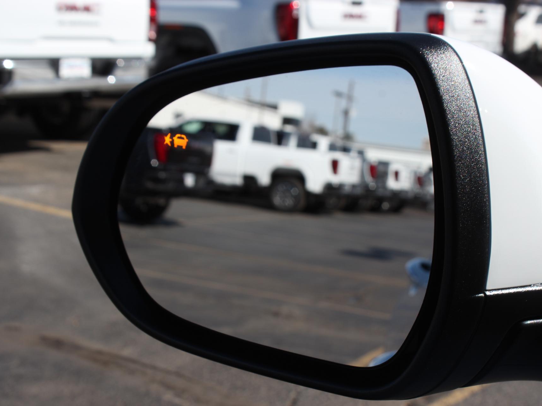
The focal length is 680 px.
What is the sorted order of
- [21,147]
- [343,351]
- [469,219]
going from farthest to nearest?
[21,147] → [343,351] → [469,219]

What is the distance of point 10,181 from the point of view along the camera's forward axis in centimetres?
841

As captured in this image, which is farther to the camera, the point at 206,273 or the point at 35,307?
the point at 206,273

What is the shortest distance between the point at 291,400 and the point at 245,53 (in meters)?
2.39

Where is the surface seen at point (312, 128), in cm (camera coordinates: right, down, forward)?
(15, -26, 238)

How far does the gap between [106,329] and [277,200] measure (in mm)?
4404

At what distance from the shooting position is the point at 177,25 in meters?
9.89

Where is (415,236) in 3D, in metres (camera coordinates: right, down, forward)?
(1.93, 0.44, 9.08)

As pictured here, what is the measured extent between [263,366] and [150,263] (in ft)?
15.4

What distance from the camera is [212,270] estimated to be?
5.87m

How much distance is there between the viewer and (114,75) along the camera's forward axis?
8.92m

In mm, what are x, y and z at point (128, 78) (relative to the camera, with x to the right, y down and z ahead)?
(-1887, -1654, 9082)

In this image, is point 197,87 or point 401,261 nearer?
point 197,87

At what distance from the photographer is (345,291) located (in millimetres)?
5576

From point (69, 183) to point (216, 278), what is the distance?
3.88 metres

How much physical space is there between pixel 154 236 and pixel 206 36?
3.64 m

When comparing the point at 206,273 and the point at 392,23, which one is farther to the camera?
the point at 392,23

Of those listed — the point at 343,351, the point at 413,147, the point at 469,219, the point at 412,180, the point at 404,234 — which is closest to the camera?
the point at 469,219

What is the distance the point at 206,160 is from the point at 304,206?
4575 millimetres

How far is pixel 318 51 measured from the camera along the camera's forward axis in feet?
3.87

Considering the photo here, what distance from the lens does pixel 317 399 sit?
3.31m

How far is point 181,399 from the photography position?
10.8ft

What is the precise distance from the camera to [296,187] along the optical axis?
22.5ft
